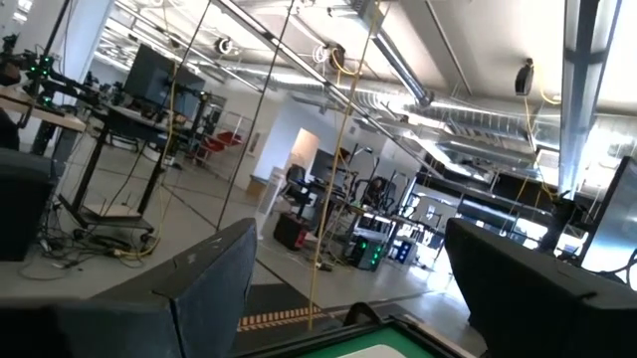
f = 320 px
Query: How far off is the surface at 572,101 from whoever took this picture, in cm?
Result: About 227.5 centimeters.
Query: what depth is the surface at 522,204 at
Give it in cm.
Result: About 464.1 centimeters.
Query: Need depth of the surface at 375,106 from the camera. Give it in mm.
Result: About 5130 millimeters.
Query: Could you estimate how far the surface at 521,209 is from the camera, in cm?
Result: About 462.8 centimeters.
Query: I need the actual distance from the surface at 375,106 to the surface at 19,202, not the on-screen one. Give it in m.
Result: About 4.432 meters.
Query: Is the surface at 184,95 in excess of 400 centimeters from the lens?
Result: No.
